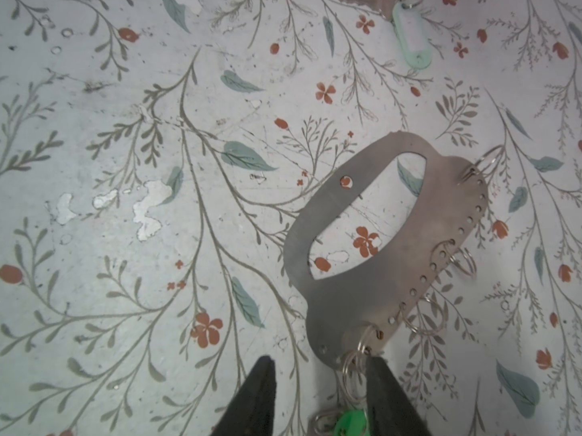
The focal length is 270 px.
range delta the point at 401,157 minus the point at 226,343	2.8 centimetres.
range delta the point at 518,329 minus the point at 13,408	2.1 centimetres.
the point at 63,384 depth estimate	13.3 centimetres.
